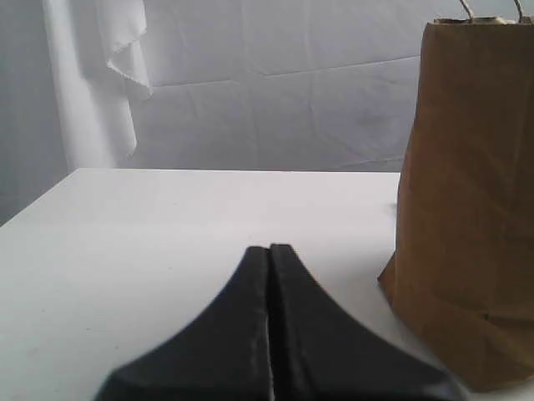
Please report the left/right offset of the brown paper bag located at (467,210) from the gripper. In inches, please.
5.2 inches to the right
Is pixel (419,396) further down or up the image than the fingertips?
down
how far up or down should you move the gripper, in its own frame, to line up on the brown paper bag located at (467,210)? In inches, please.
1.7 inches down
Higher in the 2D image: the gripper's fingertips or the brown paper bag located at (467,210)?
the brown paper bag located at (467,210)
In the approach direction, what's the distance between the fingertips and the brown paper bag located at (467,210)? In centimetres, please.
roughly 15.1 centimetres
